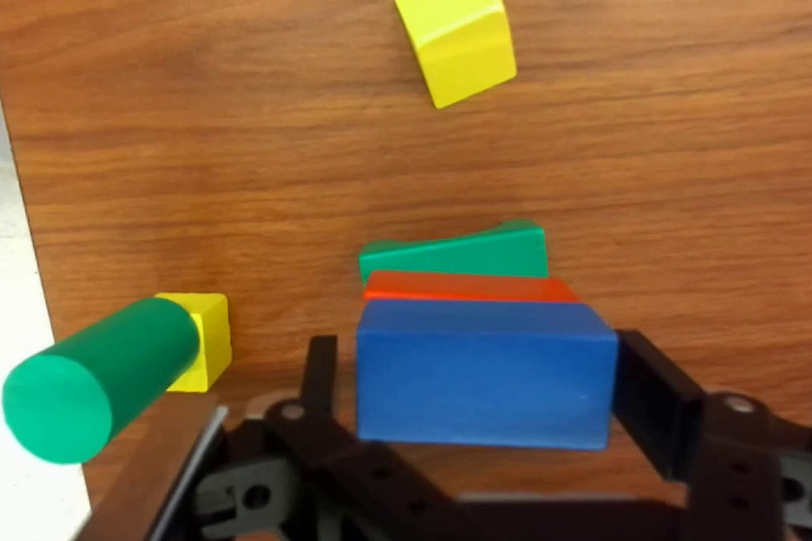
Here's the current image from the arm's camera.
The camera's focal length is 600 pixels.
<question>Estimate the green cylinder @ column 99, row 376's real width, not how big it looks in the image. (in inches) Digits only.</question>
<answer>1.1</answer>
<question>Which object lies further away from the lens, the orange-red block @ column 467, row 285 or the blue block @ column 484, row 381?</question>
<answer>orange-red block</answer>
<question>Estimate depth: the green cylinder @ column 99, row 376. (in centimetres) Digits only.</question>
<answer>14.9</answer>
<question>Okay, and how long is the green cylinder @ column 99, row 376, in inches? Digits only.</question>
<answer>2.5</answer>
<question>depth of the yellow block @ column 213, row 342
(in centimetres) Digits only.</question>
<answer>21.8</answer>
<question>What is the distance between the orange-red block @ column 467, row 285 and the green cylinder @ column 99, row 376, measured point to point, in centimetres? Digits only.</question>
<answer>10.2</answer>
